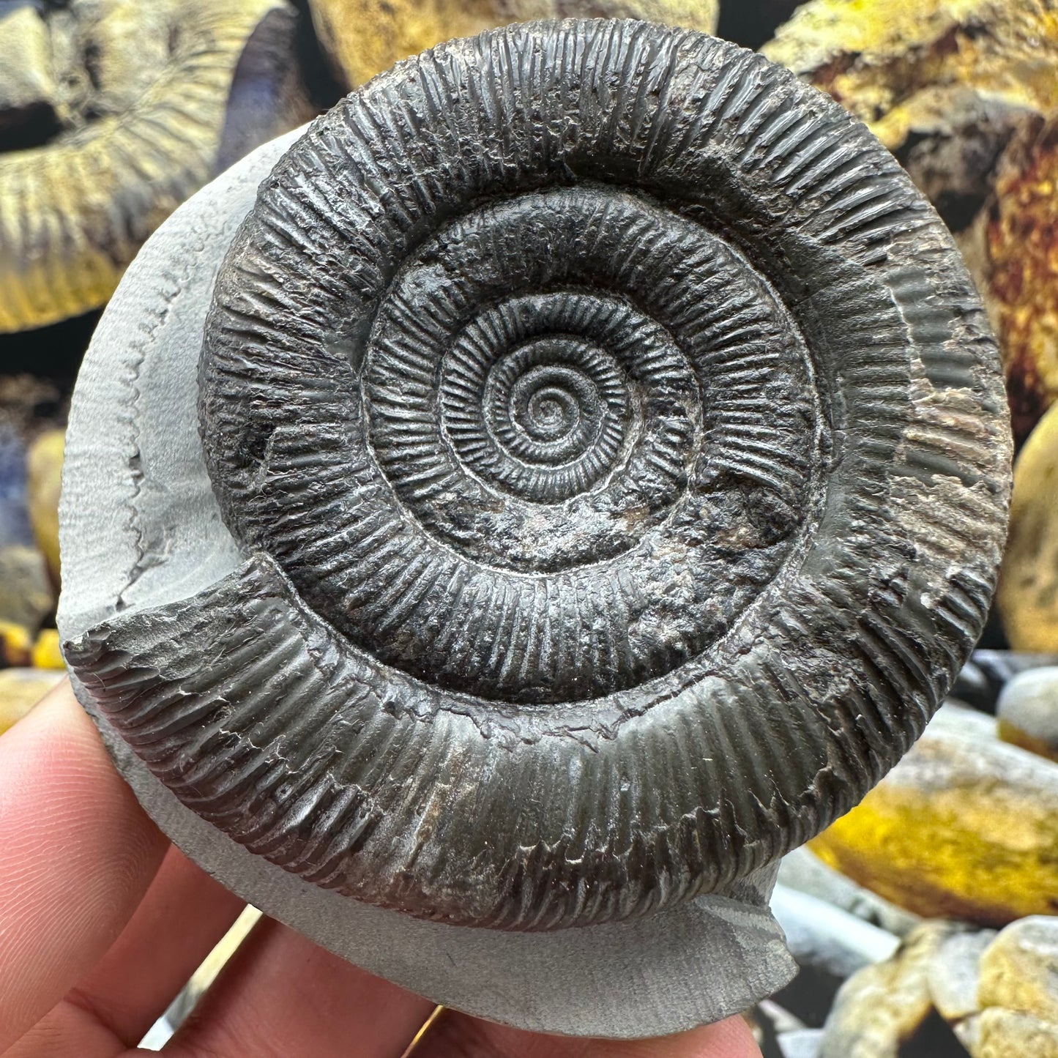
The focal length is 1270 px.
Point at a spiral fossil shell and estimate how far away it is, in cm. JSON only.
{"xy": [567, 484], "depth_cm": 11.0}
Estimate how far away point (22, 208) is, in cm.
15.0
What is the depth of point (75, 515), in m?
0.127
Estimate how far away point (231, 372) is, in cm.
10.8
